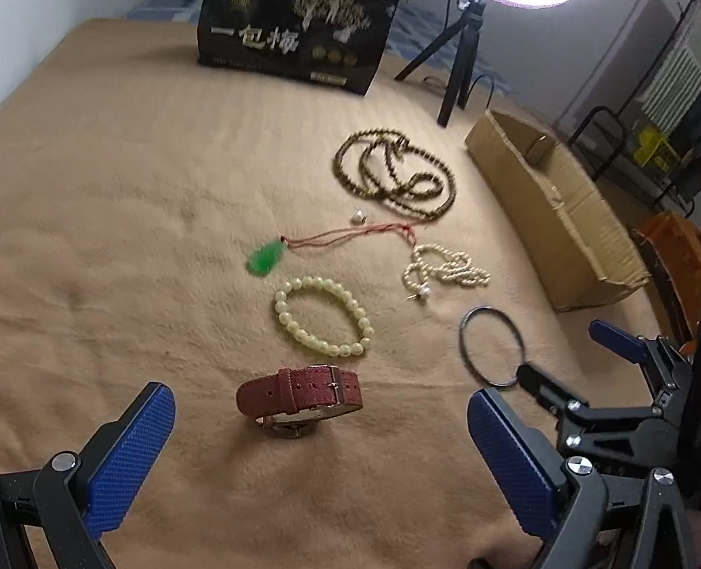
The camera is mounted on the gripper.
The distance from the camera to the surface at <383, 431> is 200 mm.
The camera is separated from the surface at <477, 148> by 397 mm.
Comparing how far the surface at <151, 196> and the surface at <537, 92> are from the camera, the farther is the surface at <537, 92>.
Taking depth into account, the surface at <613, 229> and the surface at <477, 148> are 216 mm apart.
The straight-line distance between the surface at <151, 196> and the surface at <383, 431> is 231 mm.
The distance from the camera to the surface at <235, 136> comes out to 294 mm.
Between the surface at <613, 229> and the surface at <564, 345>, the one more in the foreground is the surface at <564, 345>.
